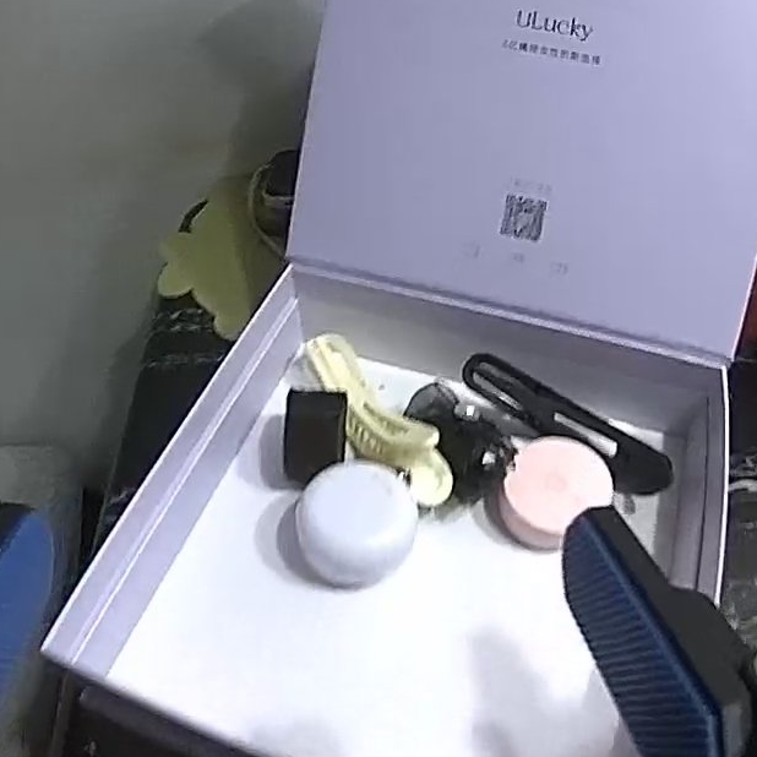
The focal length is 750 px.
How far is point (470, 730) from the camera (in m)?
0.258
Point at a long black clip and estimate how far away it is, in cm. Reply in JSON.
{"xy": [562, 417], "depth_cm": 34.7}
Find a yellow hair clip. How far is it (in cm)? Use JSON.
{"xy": [379, 423], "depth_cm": 34.9}
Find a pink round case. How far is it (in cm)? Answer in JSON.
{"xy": [556, 490], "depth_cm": 31.2}
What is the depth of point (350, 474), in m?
0.310
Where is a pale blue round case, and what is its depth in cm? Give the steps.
Position in the image: (354, 527)
Edge pixels: (356, 459), (356, 589)
Span in the image = 589 - 459 = 130 px
Real span ≈ 5.6 cm
Depth = focal length * real span / span in the image = 750 * 5.6 / 130 = 32.3 cm
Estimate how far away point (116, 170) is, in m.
0.550
